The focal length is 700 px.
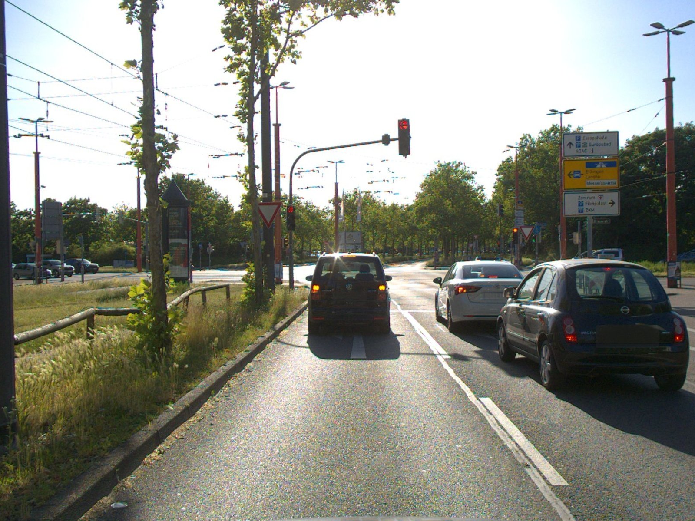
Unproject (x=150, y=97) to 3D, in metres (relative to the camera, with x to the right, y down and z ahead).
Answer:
(-2.63, -2.09, 9.44)

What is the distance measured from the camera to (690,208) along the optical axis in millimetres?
69955

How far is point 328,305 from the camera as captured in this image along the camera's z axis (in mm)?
14111

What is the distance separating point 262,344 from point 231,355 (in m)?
1.60

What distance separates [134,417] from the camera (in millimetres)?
6112

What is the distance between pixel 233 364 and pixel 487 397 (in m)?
3.43

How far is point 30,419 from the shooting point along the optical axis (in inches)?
215

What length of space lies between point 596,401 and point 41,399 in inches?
217

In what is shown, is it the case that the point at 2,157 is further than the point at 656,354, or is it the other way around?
the point at 656,354

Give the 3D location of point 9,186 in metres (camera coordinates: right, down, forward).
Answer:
(-2.42, -0.51, 5.06)

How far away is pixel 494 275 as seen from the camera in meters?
14.8

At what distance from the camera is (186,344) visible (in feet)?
34.6

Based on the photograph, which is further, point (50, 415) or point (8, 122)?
point (50, 415)

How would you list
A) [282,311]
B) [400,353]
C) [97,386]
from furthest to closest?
[282,311]
[400,353]
[97,386]

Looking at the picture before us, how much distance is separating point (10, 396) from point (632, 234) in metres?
81.3

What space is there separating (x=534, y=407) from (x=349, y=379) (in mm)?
2609

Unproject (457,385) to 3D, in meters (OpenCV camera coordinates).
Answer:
(1.35, 1.46, 8.60)

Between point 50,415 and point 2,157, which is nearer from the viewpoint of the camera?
point 2,157

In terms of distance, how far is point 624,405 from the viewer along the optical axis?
7381mm

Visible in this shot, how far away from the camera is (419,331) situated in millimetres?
14842

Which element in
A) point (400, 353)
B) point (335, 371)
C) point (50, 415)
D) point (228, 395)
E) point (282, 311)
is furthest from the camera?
point (282, 311)

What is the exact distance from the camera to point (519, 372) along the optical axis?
965cm

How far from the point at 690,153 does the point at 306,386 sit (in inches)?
2807
